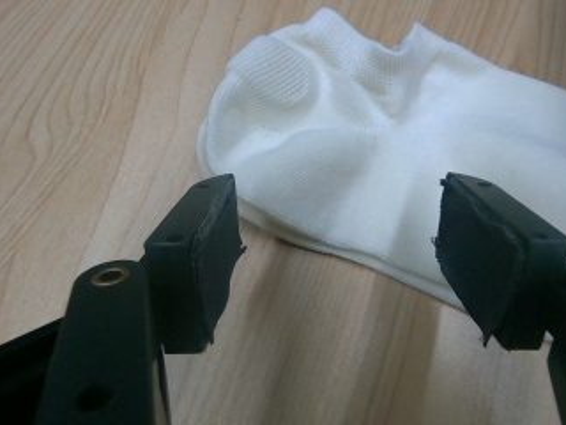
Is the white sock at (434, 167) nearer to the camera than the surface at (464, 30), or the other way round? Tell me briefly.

The white sock at (434, 167), I think.

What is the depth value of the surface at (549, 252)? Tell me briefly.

Approximately 5.8 cm.

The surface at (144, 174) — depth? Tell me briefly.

13.7 cm from the camera.

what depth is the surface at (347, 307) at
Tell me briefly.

Somewhere near 11.1 cm.

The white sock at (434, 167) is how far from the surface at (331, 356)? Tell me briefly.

6.1 cm or so.

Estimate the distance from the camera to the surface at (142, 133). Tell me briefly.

I'd say 14.4 cm.

